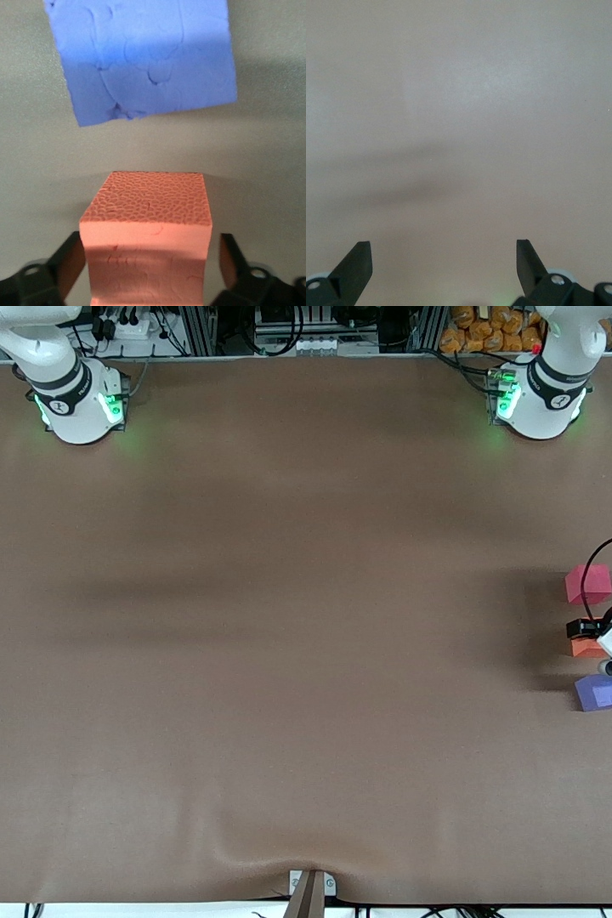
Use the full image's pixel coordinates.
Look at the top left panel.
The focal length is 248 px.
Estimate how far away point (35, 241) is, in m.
0.180
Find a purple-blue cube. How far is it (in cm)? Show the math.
Location: (144, 57)
Edges: (61, 63), (230, 44)
Size in pixels = √((230 − 61)² + (63 − 44)²) = 170 px
Actual size ≈ 5.9 cm
Depth = focal length × actual size ÷ size in pixels = 248 × 5.9 ÷ 170 = 8.6 cm
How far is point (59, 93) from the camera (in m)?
0.147
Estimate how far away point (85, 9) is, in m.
0.081
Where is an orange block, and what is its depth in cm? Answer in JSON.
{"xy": [148, 220], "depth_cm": 11.0}
